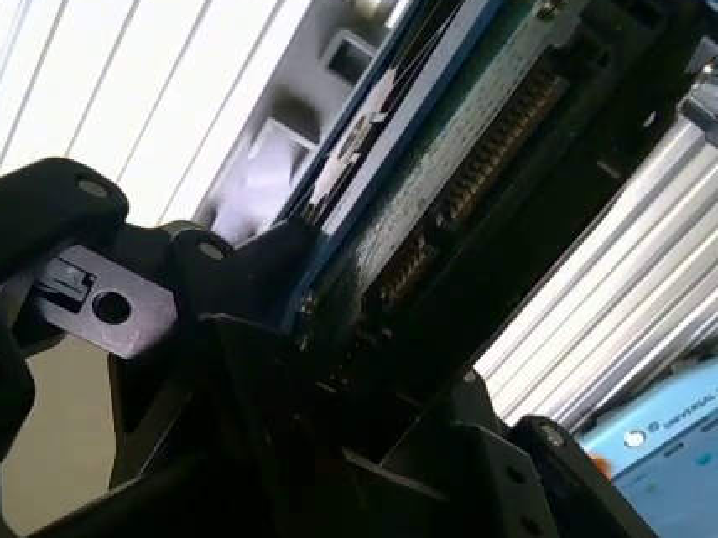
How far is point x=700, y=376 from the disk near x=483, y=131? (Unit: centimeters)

It's about 51.6 centimeters.

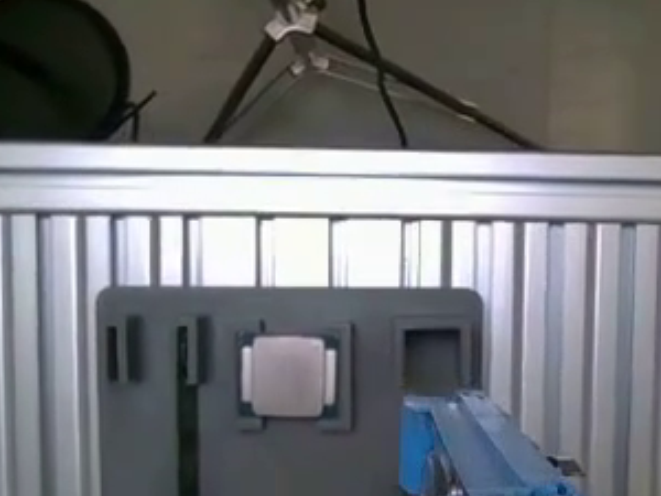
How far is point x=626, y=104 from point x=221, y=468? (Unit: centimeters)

It's about 101.7 centimeters.

